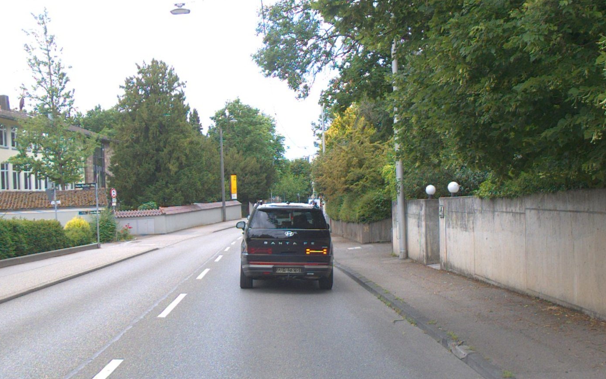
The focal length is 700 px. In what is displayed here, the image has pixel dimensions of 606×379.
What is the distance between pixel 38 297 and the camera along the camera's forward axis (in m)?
15.5

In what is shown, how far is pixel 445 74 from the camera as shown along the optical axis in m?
7.54

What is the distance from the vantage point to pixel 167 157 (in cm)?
5786

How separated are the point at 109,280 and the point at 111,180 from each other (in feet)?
141

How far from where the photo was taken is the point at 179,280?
670 inches

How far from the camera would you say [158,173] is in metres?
60.9

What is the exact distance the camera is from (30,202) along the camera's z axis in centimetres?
4426

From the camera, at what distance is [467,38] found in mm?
6942

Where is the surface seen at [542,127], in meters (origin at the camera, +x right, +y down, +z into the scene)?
(2.51, -0.61, 7.43)

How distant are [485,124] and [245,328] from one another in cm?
415

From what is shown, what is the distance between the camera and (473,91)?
7.24 m

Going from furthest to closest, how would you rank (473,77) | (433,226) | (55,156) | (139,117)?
(139,117) → (55,156) → (433,226) → (473,77)

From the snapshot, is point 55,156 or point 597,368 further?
point 55,156

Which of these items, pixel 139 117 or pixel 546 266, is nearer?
pixel 546 266

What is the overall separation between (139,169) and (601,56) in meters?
59.1

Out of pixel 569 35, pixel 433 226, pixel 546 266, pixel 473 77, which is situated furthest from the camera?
pixel 433 226

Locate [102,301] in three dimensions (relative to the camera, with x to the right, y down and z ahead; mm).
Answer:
(-3835, 2044, 13267)

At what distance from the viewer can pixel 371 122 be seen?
75135 mm

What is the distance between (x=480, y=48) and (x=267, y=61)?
1668 cm

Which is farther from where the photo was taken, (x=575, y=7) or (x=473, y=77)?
(x=473, y=77)

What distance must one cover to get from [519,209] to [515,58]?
208 inches

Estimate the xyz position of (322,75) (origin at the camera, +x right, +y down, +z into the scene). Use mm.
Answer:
(626, -3523, 23008)

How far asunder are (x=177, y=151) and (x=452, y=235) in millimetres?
45762
